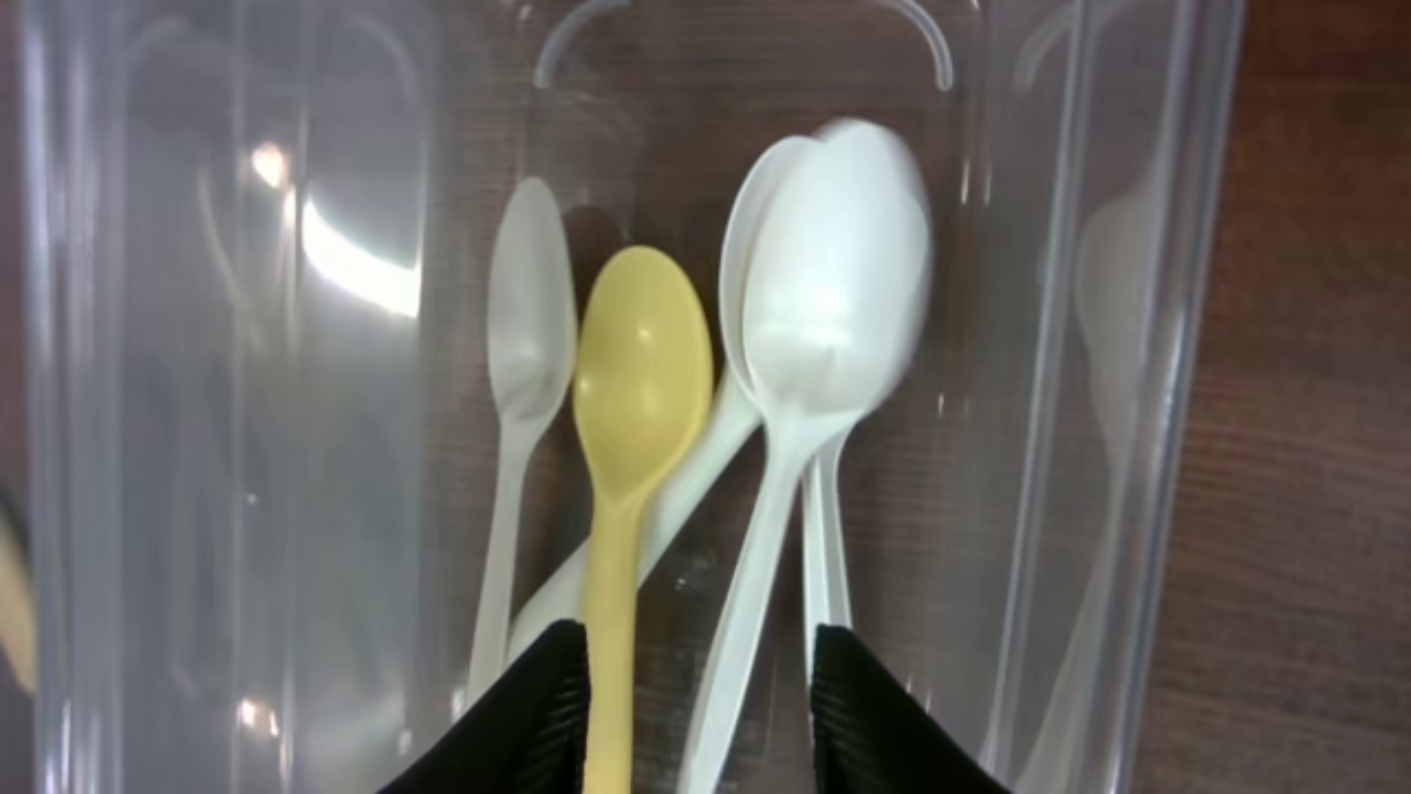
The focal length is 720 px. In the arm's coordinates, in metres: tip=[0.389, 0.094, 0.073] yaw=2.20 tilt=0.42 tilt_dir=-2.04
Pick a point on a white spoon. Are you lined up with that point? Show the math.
White spoon: at (733, 426)
Spot straight below the gripper: (762, 528)
Error right in the image ≈ -0.006 m
Error up in the image ≈ 0.024 m
Image right, in the arm's axes = (cos(yaw), sin(yaw)) = (cos(2.20), sin(2.20)) = (-0.589, 0.808)
Image up, in the arm's axes = (-sin(yaw), cos(yaw)) = (-0.808, -0.589)
Move = error right · image right + error up · image up = -0.006 · (-0.589, 0.808) + 0.024 · (-0.808, -0.589) = (-0.016, -0.019) m
Target = tip + move = (0.389, 0.094) + (-0.016, -0.019) = (0.373, 0.075) m
Distance to move = √((-0.016)² + (-0.019)²) = 0.025 m
Lined up (within 0.02 m)? 0.025 ≥ 0.02, so no
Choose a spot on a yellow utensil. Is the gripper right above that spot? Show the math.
Yellow utensil: at (644, 349)
Spot straight below the gripper: (762, 528)
Error right in the image ≈ -0.025 m
Error up in the image ≈ 0.040 m
Image right, in the arm's axes = (cos(yaw), sin(yaw)) = (cos(2.20), sin(2.20)) = (-0.589, 0.808)
Image up, in the arm's axes = (-sin(yaw), cos(yaw)) = (-0.808, -0.589)
Move = error right · image right + error up · image up = -0.025 · (-0.589, 0.808) + 0.040 · (-0.808, -0.589) = (-0.018, -0.044) m
Target = tip + move = (0.389, 0.094) + (-0.018, -0.044) = (0.371, 0.050) m
Distance to move = √((-0.018)² + (-0.044)²) = 0.048 m
Lined up (within 0.02 m)? 0.048 ≥ 0.02, so no
